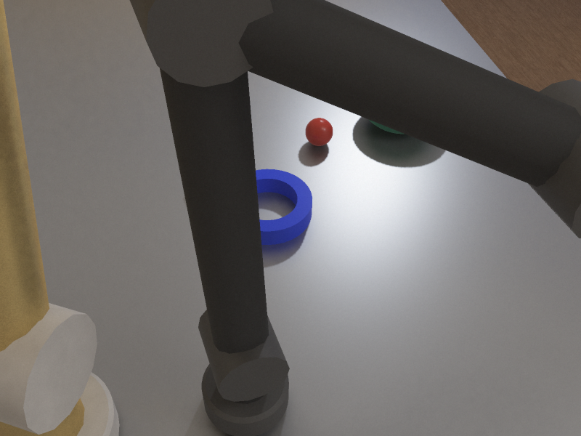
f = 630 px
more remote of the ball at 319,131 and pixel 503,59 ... pixel 503,59
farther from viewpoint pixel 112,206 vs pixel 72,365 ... pixel 112,206
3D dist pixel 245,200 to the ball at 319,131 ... 48.9cm
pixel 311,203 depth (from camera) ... 79.2cm
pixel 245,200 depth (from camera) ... 41.0cm
